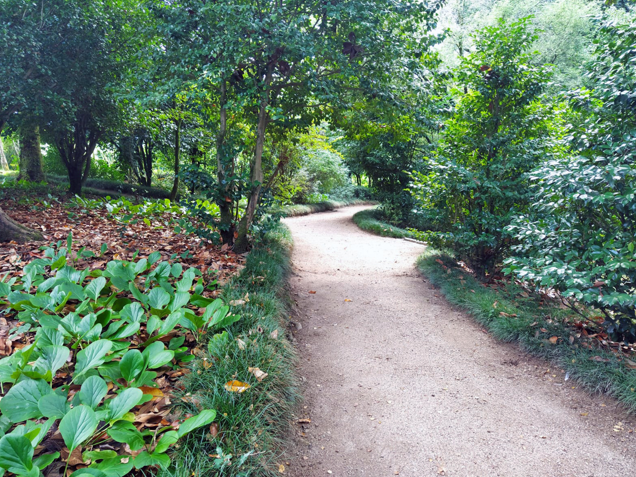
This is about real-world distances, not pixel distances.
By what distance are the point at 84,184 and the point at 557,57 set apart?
20.1 meters

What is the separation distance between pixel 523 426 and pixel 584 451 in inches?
14.5

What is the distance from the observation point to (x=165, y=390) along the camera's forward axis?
2.24 meters

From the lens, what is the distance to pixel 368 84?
15.2ft

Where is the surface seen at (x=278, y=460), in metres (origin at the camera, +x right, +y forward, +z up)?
(-0.24, 2.16, -1.37)

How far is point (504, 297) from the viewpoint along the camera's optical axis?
15.7 ft

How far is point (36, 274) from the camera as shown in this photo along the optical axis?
123 inches

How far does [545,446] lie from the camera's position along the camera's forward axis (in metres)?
2.40

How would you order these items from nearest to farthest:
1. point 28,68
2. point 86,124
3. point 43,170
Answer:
1. point 28,68
2. point 86,124
3. point 43,170

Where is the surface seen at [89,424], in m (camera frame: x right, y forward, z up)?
(-0.99, 1.51, -0.80)

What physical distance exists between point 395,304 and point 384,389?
2.01 metres

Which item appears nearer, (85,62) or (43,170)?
(85,62)

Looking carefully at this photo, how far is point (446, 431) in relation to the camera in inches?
100

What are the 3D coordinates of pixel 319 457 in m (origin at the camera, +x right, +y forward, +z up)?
(0.01, 2.32, -1.45)

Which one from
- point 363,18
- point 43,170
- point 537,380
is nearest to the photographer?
point 537,380

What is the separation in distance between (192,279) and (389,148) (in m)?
11.5

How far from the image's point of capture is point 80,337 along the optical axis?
2264mm

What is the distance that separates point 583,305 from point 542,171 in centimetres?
187

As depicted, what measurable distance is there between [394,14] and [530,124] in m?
2.53

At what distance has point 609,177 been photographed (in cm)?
288

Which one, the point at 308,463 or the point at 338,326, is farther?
the point at 338,326

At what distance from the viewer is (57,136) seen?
29.9ft

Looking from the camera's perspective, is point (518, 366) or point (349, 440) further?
point (518, 366)
